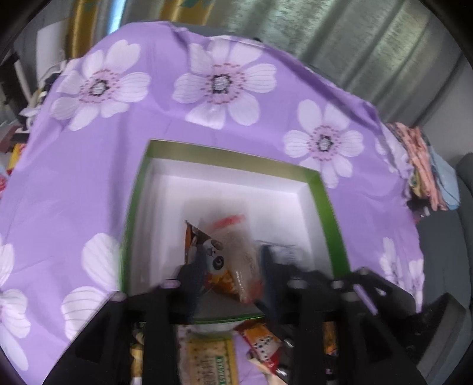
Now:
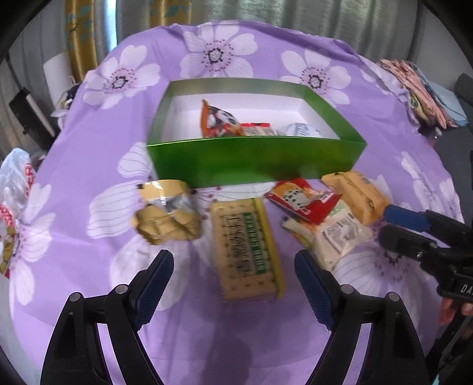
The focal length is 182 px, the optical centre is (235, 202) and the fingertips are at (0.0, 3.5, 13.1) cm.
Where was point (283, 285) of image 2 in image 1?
out of view
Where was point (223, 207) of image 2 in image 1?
[197, 347]
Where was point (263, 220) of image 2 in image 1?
[232, 361]
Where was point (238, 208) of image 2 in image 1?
[211, 351]
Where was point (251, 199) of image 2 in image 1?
[223, 341]
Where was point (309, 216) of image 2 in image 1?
[271, 368]
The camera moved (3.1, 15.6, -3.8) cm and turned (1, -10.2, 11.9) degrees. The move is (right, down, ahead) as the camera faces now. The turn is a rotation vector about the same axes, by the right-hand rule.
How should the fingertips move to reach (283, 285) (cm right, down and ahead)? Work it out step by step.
In image 1: out of view, so can't triangulate
Depth ~ 13.8 cm
Right of the camera ~ 4.1 cm
Down from the camera ~ 7.0 cm
From the fingertips = (right, down, depth) - fingertips = (4.1, 7.0, 13.8) - (0.0, 3.5, 13.1) = (4.1, 3.5, 0.7) cm
Between the fingers? no
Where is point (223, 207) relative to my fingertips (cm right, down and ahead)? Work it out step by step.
In image 1: (197, 347)
Lens distortion: too large to triangulate
Depth ~ 18.1 cm
Right of the camera = (x - centre x) * depth / focal length = (223 - 235) * 18.1 / 182 = -1.2 cm
Down from the camera = (y - centre y) * depth / focal length = (207 - 202) * 18.1 / 182 = 0.5 cm
From the fingertips = (right, down, depth) - fingertips = (-1.2, 0.5, 18.1) - (0.0, 3.5, 13.1) = (-1.2, -3.0, 5.0) cm
Between the fingers? no
